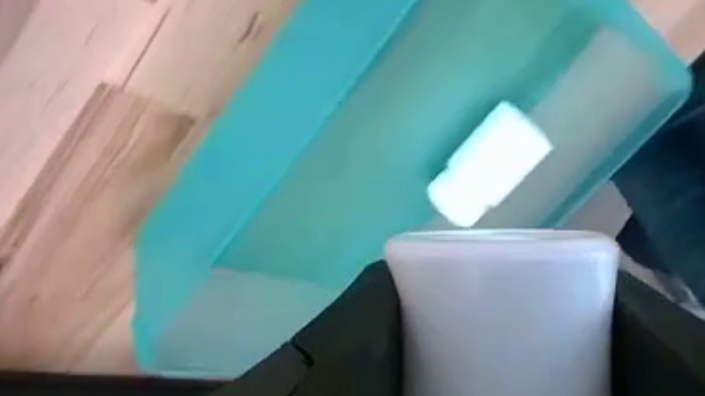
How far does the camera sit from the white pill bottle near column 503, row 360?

The white pill bottle near column 503, row 360 sits about 8.6 cm away.

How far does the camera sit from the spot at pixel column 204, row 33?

The spot at pixel column 204, row 33 sits about 26.3 cm away.

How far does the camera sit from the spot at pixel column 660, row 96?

The spot at pixel column 660, row 96 sits about 29.5 cm away.

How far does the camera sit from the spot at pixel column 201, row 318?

The spot at pixel column 201, row 318 sits about 34.7 cm away.

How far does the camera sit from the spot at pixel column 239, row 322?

The spot at pixel column 239, row 322 sits about 36.5 cm away.

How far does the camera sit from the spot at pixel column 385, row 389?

The spot at pixel column 385, row 389 sits about 9.0 cm away.

